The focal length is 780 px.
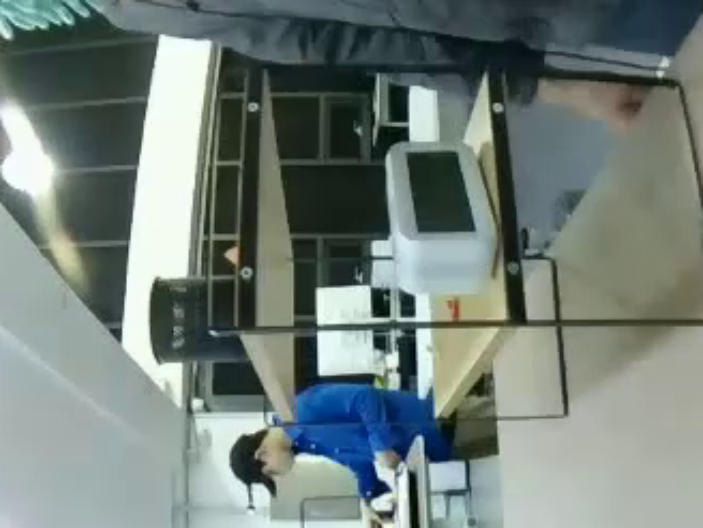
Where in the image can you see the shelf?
(461, 353)

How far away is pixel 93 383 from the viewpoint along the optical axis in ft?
14.79

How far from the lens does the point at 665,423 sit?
60.8cm

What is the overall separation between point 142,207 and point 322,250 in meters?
1.79

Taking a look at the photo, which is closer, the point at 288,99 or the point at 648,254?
the point at 648,254

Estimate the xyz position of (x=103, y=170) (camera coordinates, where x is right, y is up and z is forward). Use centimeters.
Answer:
(-209.9, 82.0, 631.0)

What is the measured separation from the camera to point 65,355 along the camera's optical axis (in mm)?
4072

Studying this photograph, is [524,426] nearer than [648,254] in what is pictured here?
No

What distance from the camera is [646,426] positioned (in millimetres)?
649

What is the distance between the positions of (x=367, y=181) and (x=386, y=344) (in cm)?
182.0

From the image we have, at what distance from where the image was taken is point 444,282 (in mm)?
537

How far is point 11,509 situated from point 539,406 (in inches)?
117.34

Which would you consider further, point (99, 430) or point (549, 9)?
point (99, 430)

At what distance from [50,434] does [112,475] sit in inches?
41.75

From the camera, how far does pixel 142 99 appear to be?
21.357 feet

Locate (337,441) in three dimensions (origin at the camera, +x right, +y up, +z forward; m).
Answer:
(-0.058, -0.640, 2.758)

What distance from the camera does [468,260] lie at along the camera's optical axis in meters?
0.52

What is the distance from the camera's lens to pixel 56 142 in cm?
629.2
